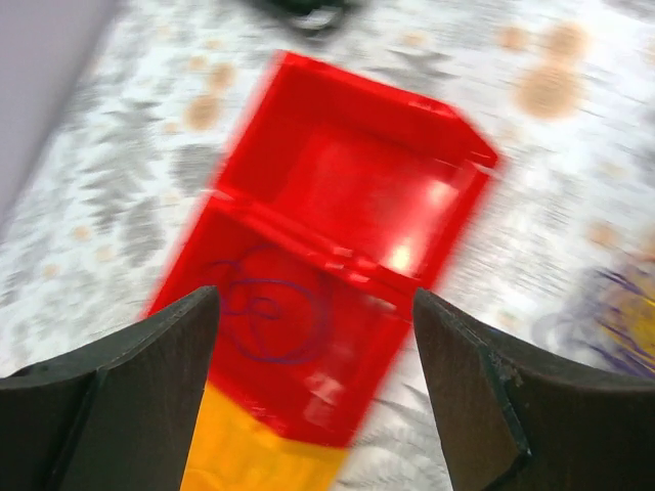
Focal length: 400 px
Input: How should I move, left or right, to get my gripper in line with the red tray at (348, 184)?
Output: right
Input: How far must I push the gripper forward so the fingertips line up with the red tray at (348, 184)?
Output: 18.5 centimetres
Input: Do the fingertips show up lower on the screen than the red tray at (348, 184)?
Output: yes
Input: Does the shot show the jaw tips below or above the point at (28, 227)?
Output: below
